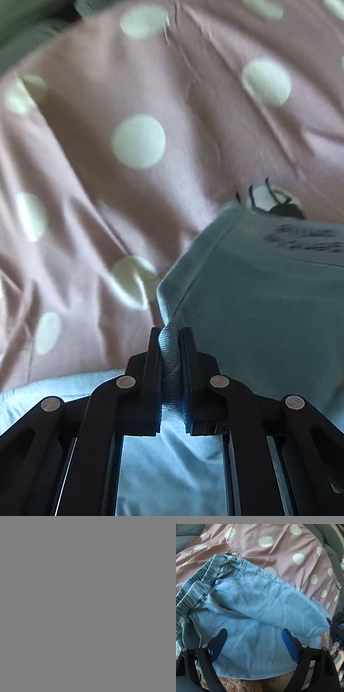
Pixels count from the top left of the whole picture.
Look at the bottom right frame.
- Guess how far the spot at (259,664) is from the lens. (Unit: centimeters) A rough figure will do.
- 15 cm
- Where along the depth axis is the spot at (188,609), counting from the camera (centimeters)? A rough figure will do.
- 10 cm
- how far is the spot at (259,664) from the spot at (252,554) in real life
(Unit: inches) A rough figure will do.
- 16 in
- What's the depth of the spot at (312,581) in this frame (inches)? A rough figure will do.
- 16 in
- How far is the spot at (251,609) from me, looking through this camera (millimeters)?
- 174 mm
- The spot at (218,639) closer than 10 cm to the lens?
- yes
